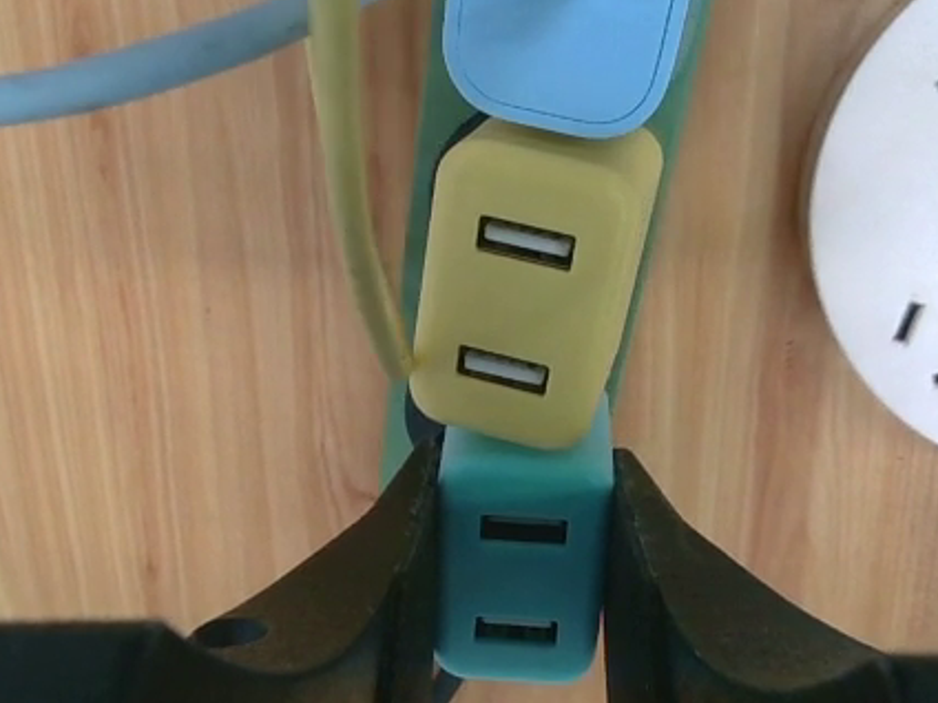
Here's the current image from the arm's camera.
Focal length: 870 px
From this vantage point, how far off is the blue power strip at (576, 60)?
10 centimetres
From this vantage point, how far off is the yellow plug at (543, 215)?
11 centimetres
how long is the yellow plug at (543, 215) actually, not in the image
4 centimetres
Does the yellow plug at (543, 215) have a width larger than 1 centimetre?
yes
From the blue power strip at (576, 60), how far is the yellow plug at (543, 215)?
2 centimetres
